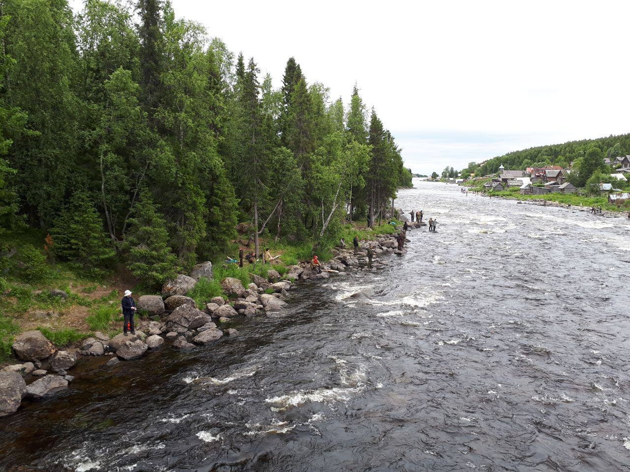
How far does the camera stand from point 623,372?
16.0 meters

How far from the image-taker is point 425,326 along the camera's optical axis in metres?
21.1

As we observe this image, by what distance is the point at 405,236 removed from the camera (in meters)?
50.8

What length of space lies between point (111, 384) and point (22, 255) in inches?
434

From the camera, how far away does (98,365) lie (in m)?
16.3

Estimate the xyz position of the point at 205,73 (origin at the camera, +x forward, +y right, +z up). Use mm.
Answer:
(27297, -8705, 12970)

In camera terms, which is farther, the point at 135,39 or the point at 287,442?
the point at 135,39

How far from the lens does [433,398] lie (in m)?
14.2

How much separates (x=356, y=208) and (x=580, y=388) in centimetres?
4587

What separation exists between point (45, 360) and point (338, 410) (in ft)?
45.3

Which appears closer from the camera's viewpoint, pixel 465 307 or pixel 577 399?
pixel 577 399

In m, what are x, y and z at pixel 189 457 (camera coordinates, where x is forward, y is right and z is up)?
(11.07, -4.05, -7.13)

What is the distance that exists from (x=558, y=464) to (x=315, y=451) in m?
7.75

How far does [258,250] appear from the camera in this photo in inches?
1294

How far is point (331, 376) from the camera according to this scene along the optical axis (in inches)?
617

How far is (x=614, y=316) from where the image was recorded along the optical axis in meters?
22.5

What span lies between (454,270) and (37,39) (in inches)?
1455

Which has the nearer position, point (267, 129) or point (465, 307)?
point (465, 307)

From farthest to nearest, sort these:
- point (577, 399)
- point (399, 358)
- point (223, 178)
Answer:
point (223, 178) → point (399, 358) → point (577, 399)

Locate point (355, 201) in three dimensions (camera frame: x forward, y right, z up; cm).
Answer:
(5625, 665, 560)

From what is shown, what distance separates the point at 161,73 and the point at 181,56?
2.19 m

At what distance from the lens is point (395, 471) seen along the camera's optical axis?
35.1 feet

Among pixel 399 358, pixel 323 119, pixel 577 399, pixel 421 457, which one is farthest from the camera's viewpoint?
pixel 323 119
